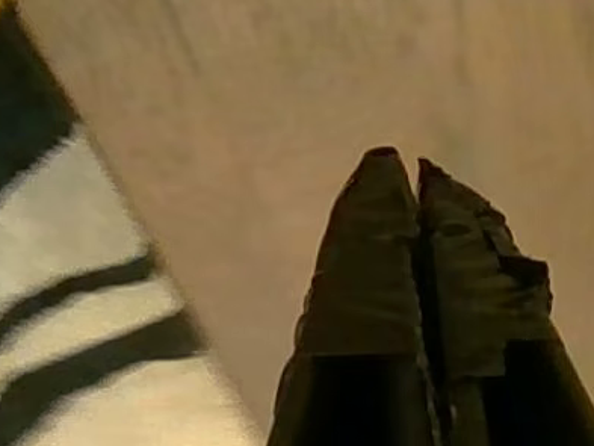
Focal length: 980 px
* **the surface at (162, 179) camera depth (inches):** 26.9
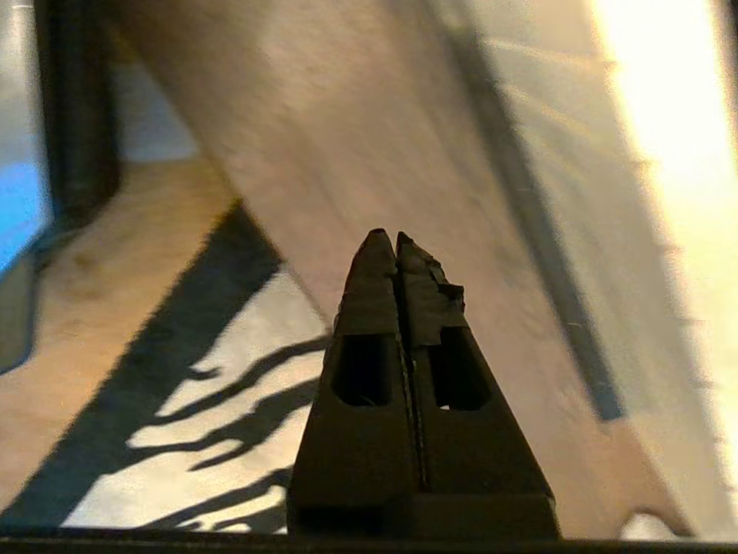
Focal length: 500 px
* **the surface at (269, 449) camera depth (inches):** 27.9
